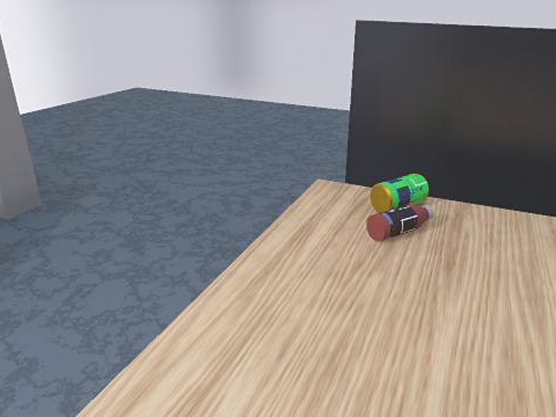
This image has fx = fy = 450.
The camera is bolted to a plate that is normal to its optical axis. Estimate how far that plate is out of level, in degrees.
65
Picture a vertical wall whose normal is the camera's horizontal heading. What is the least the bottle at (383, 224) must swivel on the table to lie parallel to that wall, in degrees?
30
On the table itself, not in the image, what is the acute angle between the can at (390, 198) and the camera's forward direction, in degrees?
57
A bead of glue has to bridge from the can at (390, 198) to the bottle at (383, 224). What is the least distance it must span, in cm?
2.8
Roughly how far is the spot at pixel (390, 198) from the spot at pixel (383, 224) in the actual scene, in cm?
11.7
